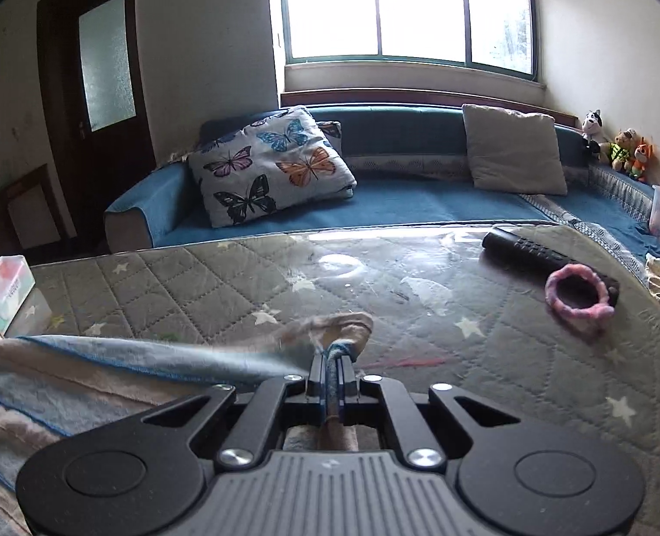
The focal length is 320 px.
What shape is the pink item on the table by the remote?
a round ring
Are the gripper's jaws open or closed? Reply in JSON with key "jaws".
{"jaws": "closed"}
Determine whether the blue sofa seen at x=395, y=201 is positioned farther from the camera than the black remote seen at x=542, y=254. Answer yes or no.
Yes.
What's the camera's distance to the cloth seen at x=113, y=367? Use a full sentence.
The z-distance from the camera to the cloth seen at x=113, y=367 is 20.3 centimetres.
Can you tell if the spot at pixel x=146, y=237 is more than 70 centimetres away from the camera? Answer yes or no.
Yes.
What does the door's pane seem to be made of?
It seems to be made of frosted glass.
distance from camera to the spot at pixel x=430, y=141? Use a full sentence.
The spot at pixel x=430, y=141 appears at a camera distance of 150.5 centimetres.
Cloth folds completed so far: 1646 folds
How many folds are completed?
1646 folds
